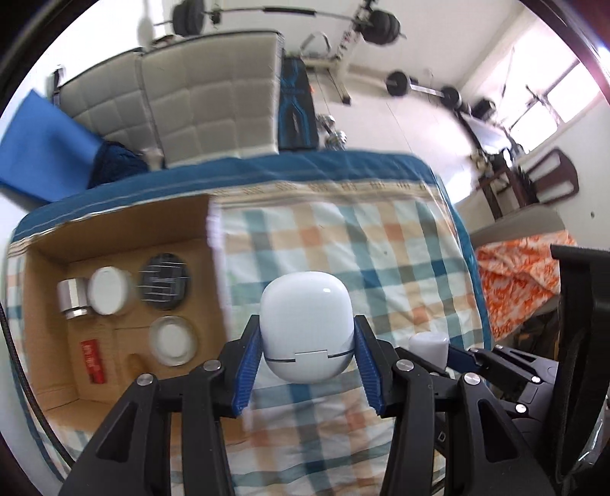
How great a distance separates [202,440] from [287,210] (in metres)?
0.331

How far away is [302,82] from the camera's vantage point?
1236 mm

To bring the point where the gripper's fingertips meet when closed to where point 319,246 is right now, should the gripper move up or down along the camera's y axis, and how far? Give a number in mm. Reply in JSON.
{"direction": "up", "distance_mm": 54}

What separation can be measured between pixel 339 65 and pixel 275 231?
6.392 feet

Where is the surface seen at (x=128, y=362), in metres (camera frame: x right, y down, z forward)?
(-0.261, 0.151, 0.243)

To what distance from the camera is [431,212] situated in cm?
38.9

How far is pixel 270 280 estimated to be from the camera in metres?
0.322

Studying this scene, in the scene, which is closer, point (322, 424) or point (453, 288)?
point (322, 424)

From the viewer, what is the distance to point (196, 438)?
4.4cm

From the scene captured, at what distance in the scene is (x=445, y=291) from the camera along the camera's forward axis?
36.8cm

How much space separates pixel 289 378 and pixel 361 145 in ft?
5.213

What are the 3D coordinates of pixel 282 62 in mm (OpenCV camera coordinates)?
(-178, -1450, 1255)

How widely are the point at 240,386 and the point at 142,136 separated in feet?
3.049

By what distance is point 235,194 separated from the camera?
0.342 m

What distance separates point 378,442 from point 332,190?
425mm

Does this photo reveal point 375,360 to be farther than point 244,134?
No

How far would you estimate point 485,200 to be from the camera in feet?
5.217

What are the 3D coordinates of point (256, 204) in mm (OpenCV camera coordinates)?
(-76, -84, 345)

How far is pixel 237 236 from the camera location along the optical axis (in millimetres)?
327

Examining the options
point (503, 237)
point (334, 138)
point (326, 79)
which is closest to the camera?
point (503, 237)

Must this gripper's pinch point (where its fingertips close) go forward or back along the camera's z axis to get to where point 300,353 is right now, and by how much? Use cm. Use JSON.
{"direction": "back", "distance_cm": 2.6}

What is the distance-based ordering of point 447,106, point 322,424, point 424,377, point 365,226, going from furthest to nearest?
point 447,106 → point 365,226 → point 322,424 → point 424,377

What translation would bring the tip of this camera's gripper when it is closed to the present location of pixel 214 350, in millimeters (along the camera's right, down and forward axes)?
(-122, 87, 148)

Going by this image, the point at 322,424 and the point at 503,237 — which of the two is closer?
the point at 322,424

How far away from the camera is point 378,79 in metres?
1.770

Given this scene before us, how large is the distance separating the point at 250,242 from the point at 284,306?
9.43 inches

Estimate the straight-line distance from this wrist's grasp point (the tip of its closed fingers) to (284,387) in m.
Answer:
0.212
